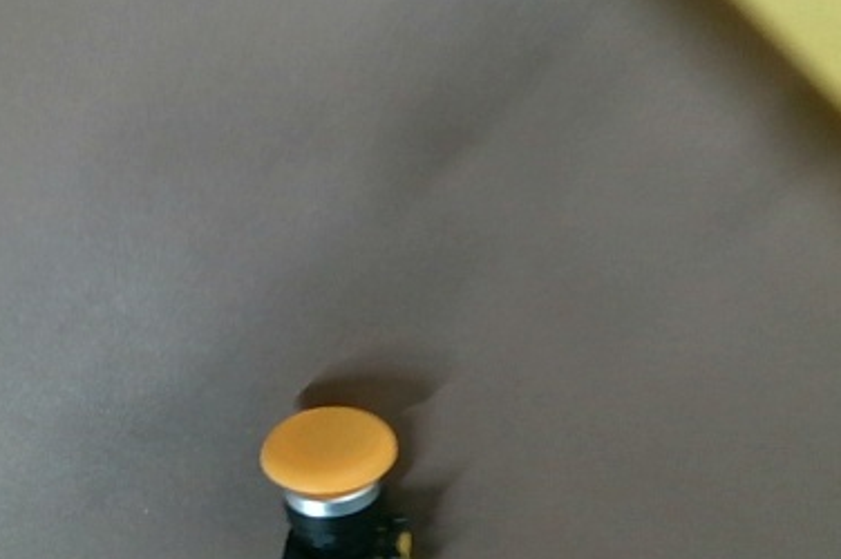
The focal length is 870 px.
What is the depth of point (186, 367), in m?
0.27
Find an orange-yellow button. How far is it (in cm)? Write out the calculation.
Pixel: (323, 452)
Opposite edges: (262, 452), (397, 452)
Size in the image = 397 - 262 = 135 px
Actual size ~ 3.9 cm
Distance from the camera = focal length * actual size / size in the image = 870 * 3.9 / 135 = 25.1 cm
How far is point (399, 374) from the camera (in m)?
0.26
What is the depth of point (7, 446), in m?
0.29
